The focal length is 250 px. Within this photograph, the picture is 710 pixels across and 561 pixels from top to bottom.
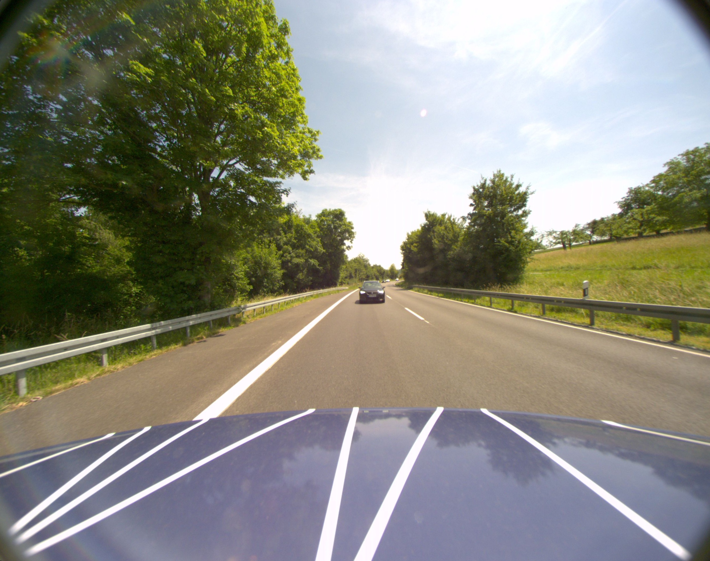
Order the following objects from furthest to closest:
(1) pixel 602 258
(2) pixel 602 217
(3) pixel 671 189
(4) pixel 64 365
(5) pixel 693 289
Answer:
1. (2) pixel 602 217
2. (3) pixel 671 189
3. (1) pixel 602 258
4. (5) pixel 693 289
5. (4) pixel 64 365

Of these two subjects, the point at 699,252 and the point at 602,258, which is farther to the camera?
the point at 602,258

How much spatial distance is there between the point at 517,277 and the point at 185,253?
21799mm

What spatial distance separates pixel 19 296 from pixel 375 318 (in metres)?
14.1

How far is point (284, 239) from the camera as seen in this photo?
34.6 meters

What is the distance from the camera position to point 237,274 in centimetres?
2293

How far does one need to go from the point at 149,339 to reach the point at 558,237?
74.8 metres

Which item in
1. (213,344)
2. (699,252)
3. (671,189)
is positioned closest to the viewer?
(213,344)

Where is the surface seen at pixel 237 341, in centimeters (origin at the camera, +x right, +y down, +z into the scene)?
(-367, 181, 770)

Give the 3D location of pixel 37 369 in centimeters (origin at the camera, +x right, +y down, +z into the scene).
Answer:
(-531, 143, 416)

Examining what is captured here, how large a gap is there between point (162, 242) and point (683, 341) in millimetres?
17110

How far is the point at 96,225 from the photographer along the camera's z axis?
23892 millimetres

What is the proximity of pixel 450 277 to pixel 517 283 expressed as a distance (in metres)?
12.1

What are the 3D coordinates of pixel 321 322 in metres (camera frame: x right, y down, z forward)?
(-1.43, 1.59, 10.17)

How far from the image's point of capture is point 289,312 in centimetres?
1564

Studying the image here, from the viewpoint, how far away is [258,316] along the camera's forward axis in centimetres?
1371

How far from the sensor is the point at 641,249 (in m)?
22.7

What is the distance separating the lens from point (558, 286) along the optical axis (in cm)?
1502

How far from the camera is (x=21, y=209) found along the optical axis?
28.9ft

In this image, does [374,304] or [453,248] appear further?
[453,248]

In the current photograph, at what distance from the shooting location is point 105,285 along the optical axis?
10.8 metres

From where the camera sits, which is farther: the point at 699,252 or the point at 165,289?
the point at 699,252

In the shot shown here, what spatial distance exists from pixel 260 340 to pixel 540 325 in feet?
31.7
